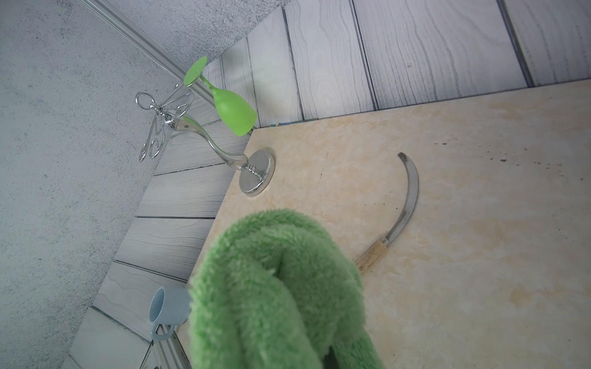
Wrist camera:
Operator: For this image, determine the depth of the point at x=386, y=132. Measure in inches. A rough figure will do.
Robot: 16 inches.
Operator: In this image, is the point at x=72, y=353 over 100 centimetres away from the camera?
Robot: Nope.
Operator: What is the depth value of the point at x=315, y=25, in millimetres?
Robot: 363 millimetres.
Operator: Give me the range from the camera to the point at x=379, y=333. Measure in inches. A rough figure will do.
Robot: 12 inches.
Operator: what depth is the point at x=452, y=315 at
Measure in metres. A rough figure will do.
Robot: 0.26 metres.
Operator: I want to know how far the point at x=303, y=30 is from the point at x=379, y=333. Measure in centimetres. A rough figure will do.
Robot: 49 centimetres.
